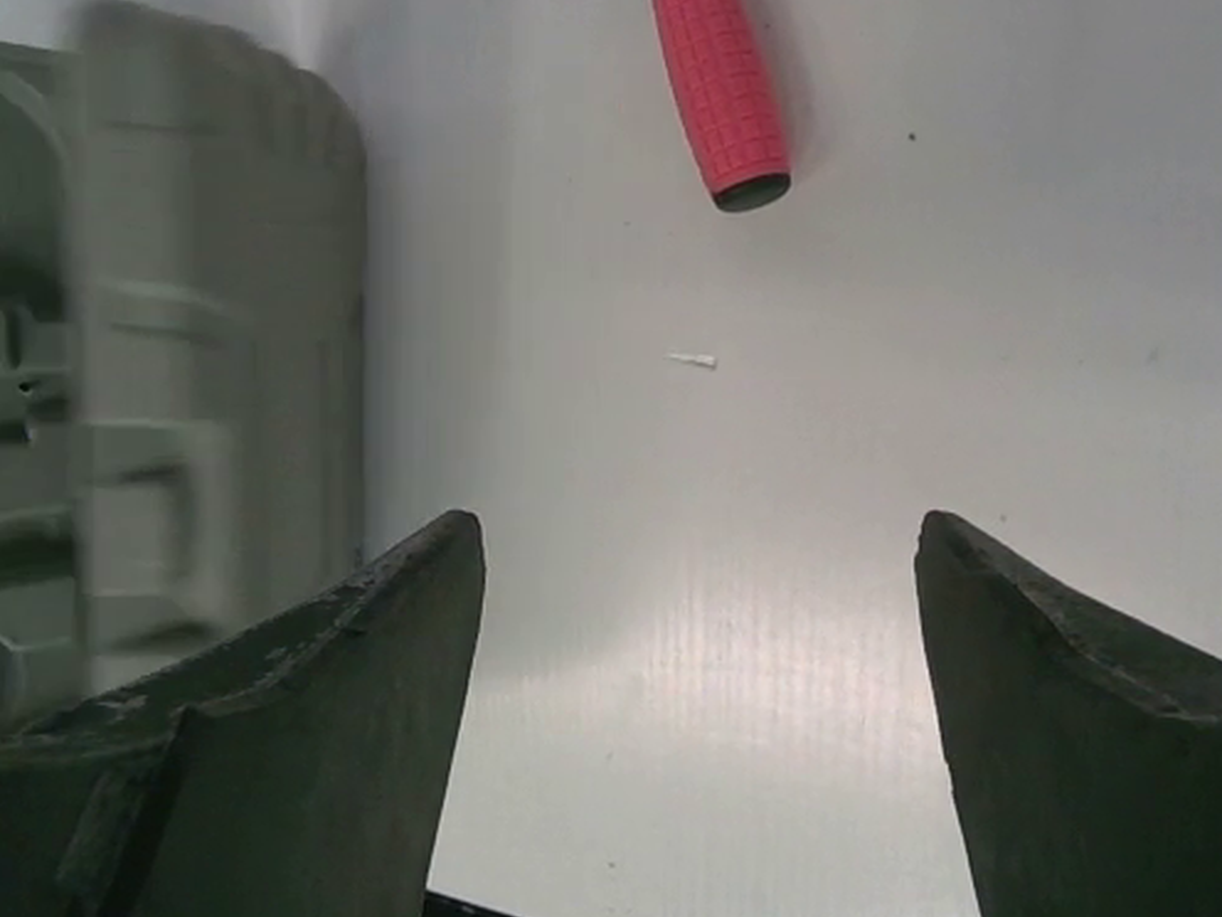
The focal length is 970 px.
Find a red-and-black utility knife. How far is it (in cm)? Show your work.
Pixel: (715, 62)
Opposite edges: (658, 27), (739, 5)
Apparent size = √((739 − 658)² + (27 − 5)²) = 84 px
Real size ≈ 1.9 cm
Distance from the camera = focal length × real size / apparent size = 970 × 1.9 / 84 = 21.9 cm
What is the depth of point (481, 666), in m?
0.29
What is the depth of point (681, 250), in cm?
24.8
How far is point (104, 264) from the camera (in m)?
0.21
